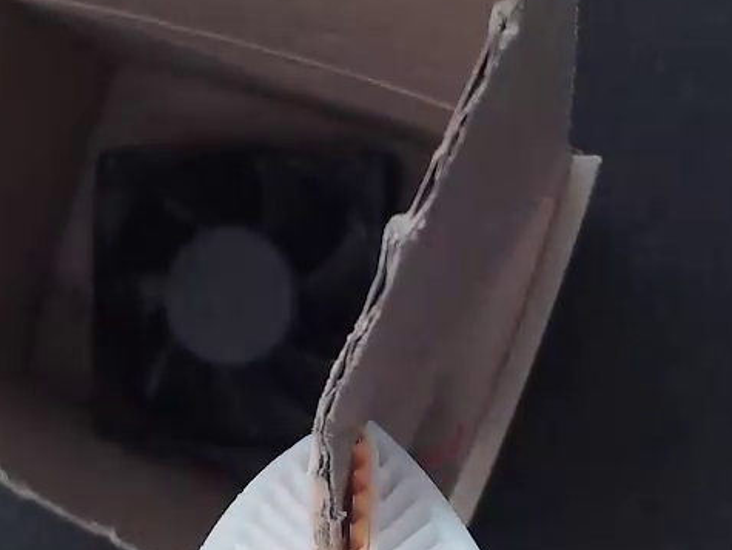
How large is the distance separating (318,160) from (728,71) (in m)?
0.144

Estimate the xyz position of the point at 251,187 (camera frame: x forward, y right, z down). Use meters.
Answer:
(0.249, -0.033, -0.026)

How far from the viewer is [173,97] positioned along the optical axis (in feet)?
0.931

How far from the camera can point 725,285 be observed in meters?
0.255

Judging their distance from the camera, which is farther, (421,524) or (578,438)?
(578,438)

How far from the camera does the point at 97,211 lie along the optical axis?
0.850 ft

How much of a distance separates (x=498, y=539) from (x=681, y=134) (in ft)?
0.482

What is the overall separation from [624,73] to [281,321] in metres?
0.139

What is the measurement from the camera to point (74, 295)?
0.290 meters

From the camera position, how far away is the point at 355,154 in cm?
24.7

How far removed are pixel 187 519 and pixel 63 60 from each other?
0.150 metres

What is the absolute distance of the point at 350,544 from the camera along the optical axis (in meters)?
0.117

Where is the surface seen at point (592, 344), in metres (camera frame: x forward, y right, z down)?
(0.262, 0.072, 0.022)

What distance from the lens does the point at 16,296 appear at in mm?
272

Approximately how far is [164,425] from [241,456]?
26mm

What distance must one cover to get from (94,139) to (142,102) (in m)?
0.022

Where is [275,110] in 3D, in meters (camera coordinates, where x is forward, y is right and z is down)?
(0.277, -0.030, -0.055)

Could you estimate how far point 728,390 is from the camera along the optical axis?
25.3 cm

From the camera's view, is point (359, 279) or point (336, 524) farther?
point (359, 279)

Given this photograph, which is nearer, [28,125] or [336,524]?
[336,524]

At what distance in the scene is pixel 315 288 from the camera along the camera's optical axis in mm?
247
